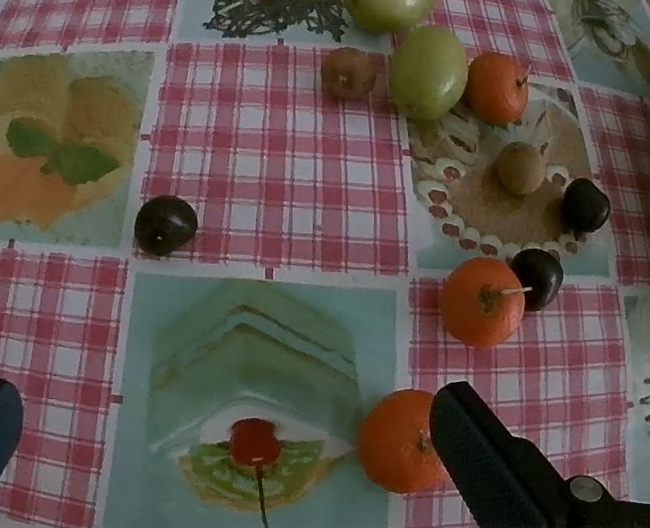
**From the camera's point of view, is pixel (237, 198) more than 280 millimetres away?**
no

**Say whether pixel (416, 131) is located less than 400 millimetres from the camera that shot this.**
yes

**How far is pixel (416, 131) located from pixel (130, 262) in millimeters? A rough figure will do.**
~154 millimetres

